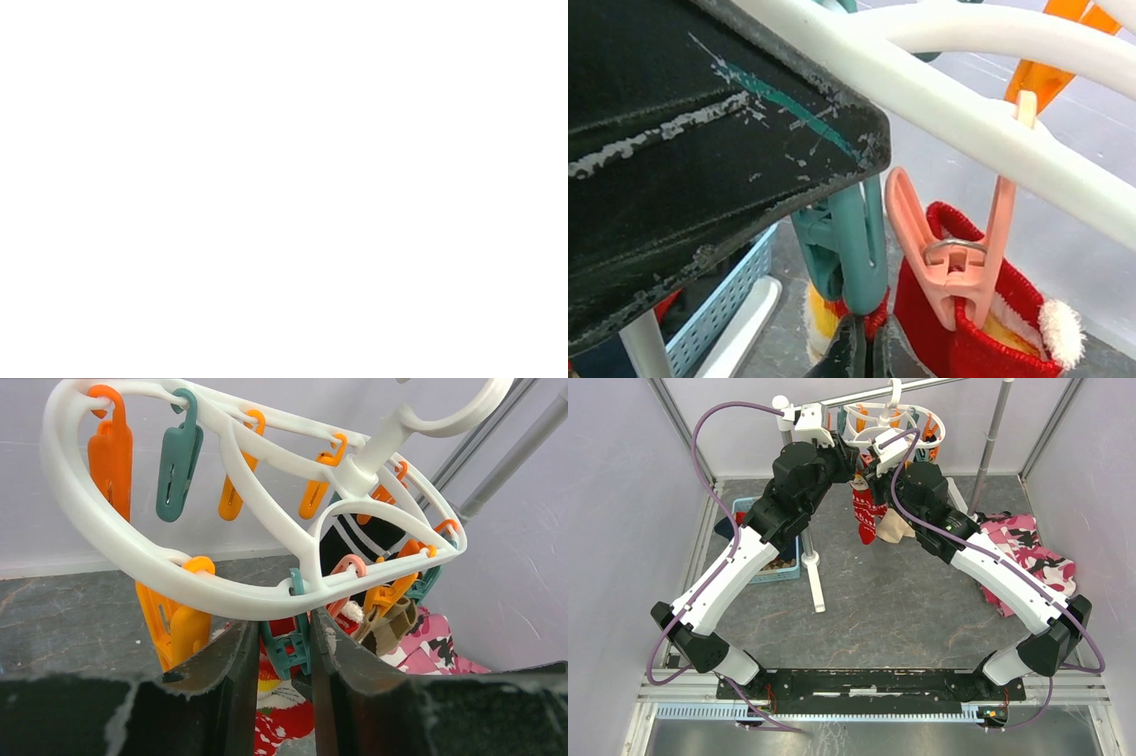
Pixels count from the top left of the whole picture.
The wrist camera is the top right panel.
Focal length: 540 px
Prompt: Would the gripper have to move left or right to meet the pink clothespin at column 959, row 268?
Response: Pretty sure it's right.

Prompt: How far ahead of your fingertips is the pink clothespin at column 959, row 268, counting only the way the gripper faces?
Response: Approximately 0.7 cm.

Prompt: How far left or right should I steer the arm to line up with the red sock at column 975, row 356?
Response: 2.9 cm right, more or less.

